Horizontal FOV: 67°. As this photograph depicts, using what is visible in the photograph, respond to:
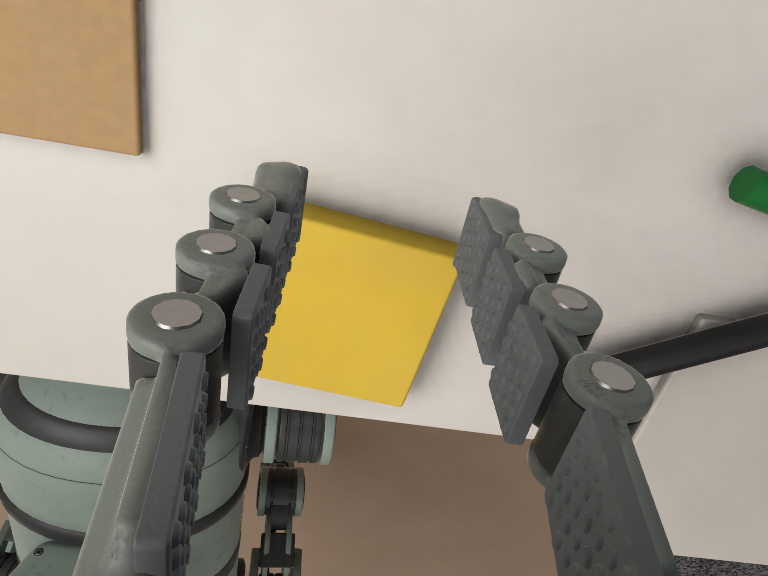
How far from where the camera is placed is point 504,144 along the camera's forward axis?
0.242 meters

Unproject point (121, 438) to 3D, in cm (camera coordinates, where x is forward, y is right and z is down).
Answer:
(7.8, -3.5, 2.0)

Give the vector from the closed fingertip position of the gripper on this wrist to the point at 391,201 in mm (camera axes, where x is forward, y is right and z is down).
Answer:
(105, 3, -28)

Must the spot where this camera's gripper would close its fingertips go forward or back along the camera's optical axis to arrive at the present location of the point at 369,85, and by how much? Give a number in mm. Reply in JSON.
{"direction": "forward", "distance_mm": 79}

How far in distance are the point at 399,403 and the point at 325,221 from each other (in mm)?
105

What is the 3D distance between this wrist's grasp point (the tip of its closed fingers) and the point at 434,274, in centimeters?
10.6

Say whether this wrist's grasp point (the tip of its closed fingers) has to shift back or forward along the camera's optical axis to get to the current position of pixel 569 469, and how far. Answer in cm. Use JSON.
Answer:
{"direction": "back", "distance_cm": 5.5}

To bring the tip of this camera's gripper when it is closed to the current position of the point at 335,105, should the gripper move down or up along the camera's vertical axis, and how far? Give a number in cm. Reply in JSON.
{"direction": "up", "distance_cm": 6.3}

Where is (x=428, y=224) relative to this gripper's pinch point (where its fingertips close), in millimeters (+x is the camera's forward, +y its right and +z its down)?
(111, 20, -18)

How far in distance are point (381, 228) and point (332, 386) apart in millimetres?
85

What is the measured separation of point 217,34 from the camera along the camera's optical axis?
0.715ft

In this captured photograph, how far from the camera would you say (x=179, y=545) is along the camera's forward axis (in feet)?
0.213

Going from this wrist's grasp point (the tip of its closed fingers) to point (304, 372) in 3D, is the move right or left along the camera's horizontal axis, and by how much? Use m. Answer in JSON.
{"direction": "left", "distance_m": 0.039}

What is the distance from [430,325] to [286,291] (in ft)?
0.222

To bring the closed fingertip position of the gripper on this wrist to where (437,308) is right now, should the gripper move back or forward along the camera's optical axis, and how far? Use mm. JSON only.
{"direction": "forward", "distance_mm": 113}

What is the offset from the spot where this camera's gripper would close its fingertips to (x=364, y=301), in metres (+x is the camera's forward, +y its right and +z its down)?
(0.111, -0.009, 0.016)

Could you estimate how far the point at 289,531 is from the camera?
34.85 inches

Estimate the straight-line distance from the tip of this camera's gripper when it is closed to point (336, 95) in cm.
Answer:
10.6

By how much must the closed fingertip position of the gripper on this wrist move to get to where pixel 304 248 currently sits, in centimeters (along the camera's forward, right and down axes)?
(9.6, -3.4, -0.7)

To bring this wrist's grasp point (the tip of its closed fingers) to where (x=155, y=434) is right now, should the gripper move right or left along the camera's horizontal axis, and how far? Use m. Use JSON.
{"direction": "left", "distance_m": 0.029}
